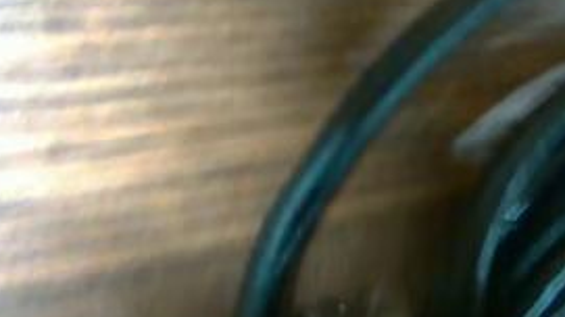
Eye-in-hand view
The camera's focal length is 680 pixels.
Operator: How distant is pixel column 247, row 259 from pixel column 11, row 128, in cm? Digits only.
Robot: 3.3
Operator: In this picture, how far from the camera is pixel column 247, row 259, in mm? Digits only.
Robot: 95
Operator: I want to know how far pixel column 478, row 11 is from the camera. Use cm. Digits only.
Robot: 9.2
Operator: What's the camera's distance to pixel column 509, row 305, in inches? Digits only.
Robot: 4.1
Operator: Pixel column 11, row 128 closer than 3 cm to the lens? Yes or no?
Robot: No
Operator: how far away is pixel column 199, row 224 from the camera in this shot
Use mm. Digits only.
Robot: 91
